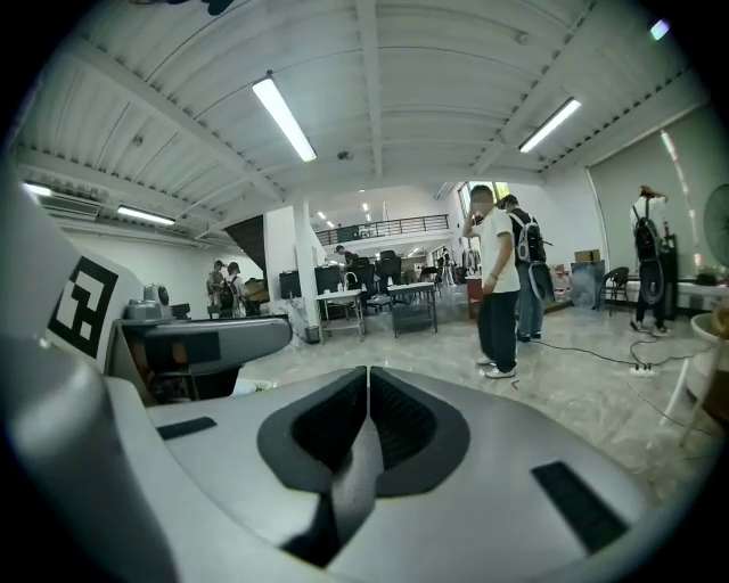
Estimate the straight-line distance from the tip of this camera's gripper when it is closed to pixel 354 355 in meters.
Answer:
2.551

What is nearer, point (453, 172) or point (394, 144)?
point (394, 144)

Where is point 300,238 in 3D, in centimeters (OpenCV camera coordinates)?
(-135.9, -96.4, 339.0)

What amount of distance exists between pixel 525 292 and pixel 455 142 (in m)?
2.636

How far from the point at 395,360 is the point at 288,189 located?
155.18 inches

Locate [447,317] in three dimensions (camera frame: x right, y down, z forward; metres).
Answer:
(1.661, 0.657, 3.313)

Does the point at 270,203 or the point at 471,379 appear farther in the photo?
the point at 270,203

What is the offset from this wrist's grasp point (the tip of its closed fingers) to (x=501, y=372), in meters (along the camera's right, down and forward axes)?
(1.284, 0.775, 1.167)

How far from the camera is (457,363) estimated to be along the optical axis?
69.10 inches

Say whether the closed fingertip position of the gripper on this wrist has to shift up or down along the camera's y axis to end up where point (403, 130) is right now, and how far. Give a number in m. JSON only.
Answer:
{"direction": "up", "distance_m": 2.365}

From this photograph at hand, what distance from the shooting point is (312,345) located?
10.027 ft

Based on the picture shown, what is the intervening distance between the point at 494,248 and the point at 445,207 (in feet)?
16.800

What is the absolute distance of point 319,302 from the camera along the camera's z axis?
360.7 centimetres

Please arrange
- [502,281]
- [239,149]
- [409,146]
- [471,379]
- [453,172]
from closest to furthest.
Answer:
[502,281]
[471,379]
[239,149]
[409,146]
[453,172]

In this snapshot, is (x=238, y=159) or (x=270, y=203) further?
(x=270, y=203)

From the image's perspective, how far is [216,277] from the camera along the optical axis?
12.736ft

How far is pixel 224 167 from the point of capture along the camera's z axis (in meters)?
2.112

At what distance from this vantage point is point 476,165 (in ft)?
9.177

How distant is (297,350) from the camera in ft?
9.502

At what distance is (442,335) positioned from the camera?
8.835ft

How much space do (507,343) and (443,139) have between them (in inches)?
119.28

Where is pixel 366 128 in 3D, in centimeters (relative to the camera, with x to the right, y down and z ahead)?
(0.6, -225.9, 198.0)

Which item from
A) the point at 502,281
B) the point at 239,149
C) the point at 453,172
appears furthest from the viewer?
the point at 453,172

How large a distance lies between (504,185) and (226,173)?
23.042 ft

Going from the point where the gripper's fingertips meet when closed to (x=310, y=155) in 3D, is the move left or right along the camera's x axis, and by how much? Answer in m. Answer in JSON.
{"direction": "left", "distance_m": 0.751}

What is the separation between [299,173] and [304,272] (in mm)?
1967

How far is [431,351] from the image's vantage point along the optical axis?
2199mm
